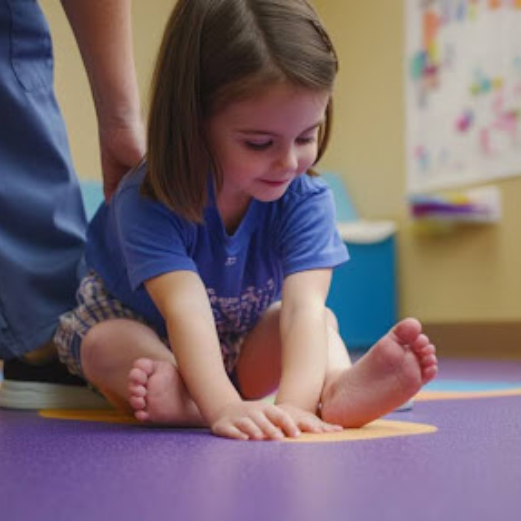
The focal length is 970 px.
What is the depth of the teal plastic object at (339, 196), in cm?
329.1
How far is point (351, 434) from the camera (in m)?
0.789
